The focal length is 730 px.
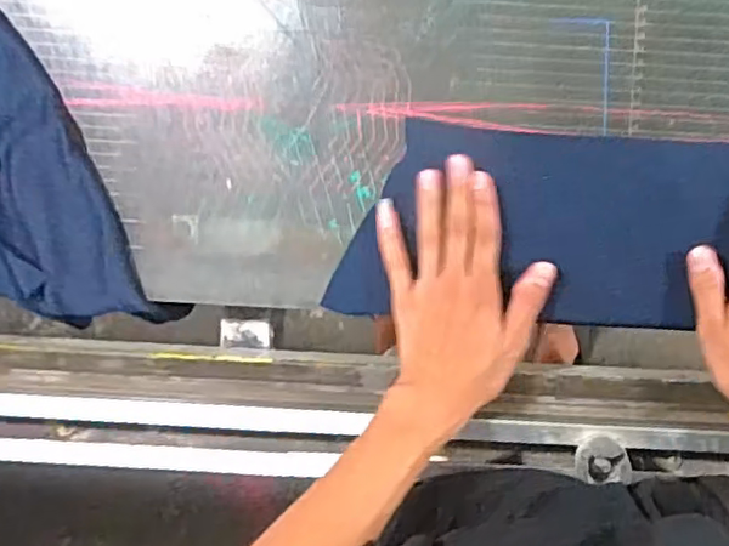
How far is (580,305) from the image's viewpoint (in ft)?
1.75

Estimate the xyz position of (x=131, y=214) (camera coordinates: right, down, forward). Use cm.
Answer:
(-16.9, -4.6, 61.9)

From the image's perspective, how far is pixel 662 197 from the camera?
0.52 m

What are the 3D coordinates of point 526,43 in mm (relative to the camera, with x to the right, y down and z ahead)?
(123, -175, 536)

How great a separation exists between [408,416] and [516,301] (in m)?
0.12

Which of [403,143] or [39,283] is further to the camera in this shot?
[39,283]

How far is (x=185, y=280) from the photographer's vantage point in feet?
2.02

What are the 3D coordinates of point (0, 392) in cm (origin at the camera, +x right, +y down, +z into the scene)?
(-26.7, 9.0, 65.1)

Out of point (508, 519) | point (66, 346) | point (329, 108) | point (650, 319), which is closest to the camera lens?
point (508, 519)

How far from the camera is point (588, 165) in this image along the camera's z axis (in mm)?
530

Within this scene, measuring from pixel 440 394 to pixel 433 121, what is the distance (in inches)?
8.02

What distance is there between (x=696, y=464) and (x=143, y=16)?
0.55 meters

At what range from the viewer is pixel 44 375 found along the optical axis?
0.65 metres

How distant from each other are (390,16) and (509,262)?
20.6cm

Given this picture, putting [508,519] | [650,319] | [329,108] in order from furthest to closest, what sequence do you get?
[329,108] → [650,319] → [508,519]

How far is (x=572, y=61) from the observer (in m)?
0.53

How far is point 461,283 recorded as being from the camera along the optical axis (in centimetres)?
53.9

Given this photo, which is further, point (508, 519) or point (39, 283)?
point (39, 283)

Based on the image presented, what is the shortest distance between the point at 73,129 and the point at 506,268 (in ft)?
1.13

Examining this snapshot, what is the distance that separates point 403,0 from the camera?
55.2 centimetres

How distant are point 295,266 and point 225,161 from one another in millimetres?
96

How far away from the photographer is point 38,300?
634mm

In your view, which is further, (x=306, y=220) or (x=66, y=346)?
(x=66, y=346)
